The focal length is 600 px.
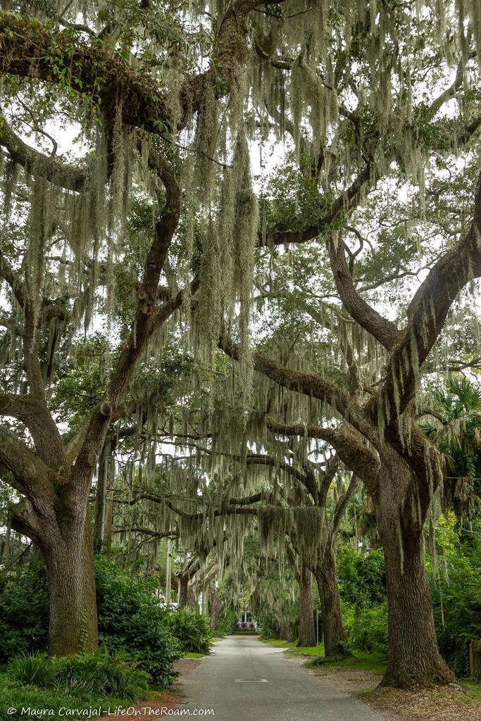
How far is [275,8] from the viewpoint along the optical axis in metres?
7.10

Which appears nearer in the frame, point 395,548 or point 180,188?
point 180,188

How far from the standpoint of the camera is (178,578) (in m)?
25.9

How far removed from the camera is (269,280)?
11078 mm

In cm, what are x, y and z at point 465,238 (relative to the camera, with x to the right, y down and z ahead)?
(242, -132, 652)

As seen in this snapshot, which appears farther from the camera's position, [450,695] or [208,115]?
[450,695]

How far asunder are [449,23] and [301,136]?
2200 mm

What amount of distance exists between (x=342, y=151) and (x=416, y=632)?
23.0 feet

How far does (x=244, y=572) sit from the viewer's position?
86.0ft

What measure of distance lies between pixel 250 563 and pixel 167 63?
23.4 metres

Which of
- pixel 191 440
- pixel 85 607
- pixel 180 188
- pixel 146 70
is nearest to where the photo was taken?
pixel 146 70

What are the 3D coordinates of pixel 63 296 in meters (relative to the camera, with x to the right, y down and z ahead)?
(-2.89, -1.05, 9.88)

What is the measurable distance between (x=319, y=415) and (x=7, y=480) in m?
6.19

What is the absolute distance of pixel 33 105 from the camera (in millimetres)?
7844

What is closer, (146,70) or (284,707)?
(146,70)

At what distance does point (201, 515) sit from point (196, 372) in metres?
4.65

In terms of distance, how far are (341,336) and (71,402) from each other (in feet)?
17.5

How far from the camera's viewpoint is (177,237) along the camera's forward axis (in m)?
8.95

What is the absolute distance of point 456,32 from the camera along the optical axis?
735 cm

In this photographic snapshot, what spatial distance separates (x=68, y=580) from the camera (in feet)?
26.5

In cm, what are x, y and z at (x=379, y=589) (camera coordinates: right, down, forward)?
(392, 648, 1709)

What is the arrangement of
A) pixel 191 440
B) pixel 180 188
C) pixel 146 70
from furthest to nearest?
pixel 191 440 > pixel 180 188 > pixel 146 70

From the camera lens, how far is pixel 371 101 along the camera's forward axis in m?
7.89
